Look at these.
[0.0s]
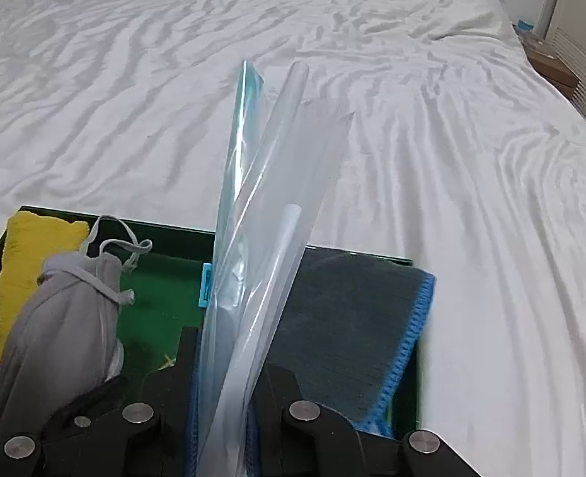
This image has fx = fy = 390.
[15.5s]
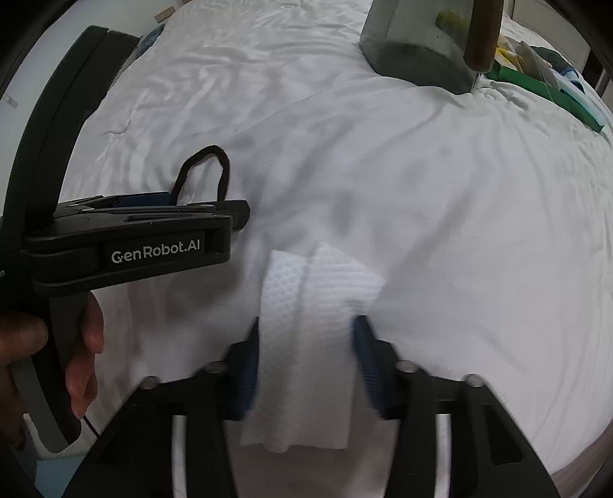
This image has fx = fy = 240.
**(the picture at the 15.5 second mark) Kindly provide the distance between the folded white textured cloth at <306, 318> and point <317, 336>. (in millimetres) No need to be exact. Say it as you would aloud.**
eleven millimetres

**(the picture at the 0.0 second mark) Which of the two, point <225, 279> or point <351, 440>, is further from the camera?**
point <225, 279>

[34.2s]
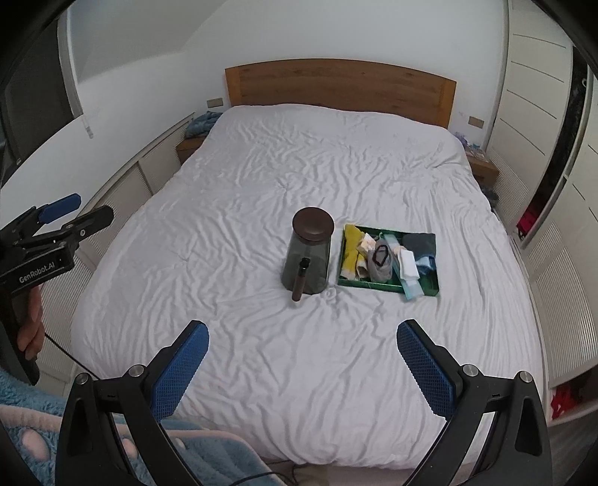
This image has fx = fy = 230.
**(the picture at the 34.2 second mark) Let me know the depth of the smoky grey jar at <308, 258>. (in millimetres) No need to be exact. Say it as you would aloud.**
five hundred thirty-eight millimetres

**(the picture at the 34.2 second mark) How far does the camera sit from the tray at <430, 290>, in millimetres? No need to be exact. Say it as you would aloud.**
five hundred seventy-one millimetres

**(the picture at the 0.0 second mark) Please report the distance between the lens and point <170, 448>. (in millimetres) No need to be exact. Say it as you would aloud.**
sixty-nine millimetres

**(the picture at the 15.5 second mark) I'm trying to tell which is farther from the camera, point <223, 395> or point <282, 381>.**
point <282, 381>

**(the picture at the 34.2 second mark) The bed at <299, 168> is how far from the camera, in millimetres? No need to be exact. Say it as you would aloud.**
one thousand forty-six millimetres

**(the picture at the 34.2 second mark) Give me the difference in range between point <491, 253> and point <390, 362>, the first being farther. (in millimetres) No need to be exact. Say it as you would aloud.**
one hundred forty-three millimetres

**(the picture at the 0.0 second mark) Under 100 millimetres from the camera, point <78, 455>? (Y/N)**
Y

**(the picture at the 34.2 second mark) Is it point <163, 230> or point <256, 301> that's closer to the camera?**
point <256, 301>

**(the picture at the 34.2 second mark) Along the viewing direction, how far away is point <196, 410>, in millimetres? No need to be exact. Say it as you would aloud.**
four hundred thirty-three millimetres

